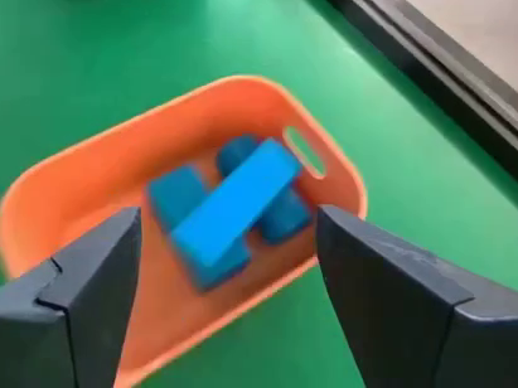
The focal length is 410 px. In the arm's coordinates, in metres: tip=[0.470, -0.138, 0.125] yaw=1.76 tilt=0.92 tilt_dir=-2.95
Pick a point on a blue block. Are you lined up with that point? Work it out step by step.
Blue block: pixel (214, 228)
Spot straight below the gripper: (221, 316)
Error right in the image ≈ -0.004 m
Error up in the image ≈ 0.030 m
Image right, in the arm's axes = (cos(yaw), sin(yaw)) = (cos(1.76), sin(1.76)) = (-0.188, 0.982)
Image up, in the arm's axes = (-sin(yaw), cos(yaw)) = (-0.982, -0.188)
Move = error right × image right + error up × image up = -0.004 × (-0.188, 0.982) + 0.030 × (-0.982, -0.188) = (-0.029, -0.010) m
Goal = tip + move = (0.470, -0.138) + (-0.029, -0.010) = (0.441, -0.148) m
Length of the move = √((-0.029)² + (-0.010)²) = 0.031 m
Lined up (within 0.02 m)? 0.031 ≥ 0.02, so no
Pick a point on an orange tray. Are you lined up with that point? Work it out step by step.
Orange tray: pixel (88, 182)
Spot straight below the gripper: (221, 316)
Error right in the image ≈ -0.068 m
Error up in the image ≈ 0.060 m
Image right, in the arm's axes = (cos(yaw), sin(yaw)) = (cos(1.76), sin(1.76)) = (-0.188, 0.982)
Image up, in the arm's axes = (-sin(yaw), cos(yaw)) = (-0.982, -0.188)
Move = error right × image right + error up × image up = -0.068 × (-0.188, 0.982) + 0.060 × (-0.982, -0.188) = (-0.046, -0.078) m
Goal = tip + move = (0.470, -0.138) + (-0.046, -0.078) = (0.424, -0.216) m
Length of the move = √((-0.046)² + (-0.078)²) = 0.091 m
Lined up (within 0.02 m)? 0.091 ≥ 0.02, so no
